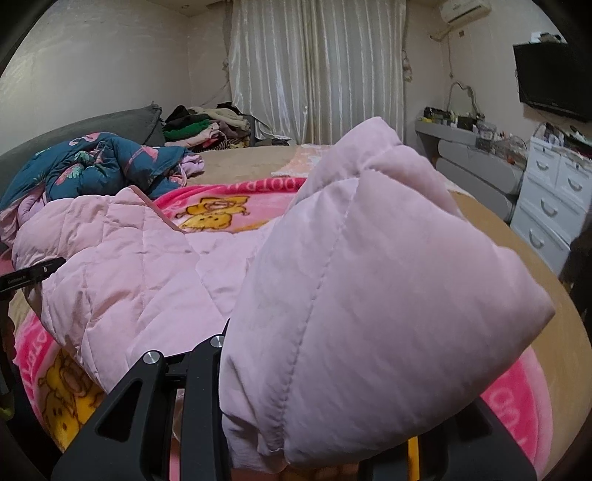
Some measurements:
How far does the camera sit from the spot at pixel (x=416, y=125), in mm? Approximately 2278 millimeters
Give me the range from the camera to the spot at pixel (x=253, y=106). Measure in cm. Approximately 241.6 centimeters
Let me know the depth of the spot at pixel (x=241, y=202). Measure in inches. Approximately 25.6 inches
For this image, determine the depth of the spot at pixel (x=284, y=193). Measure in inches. Approximately 26.5 inches
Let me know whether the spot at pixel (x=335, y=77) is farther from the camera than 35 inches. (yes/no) Yes
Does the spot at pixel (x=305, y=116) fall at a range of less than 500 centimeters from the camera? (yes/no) Yes
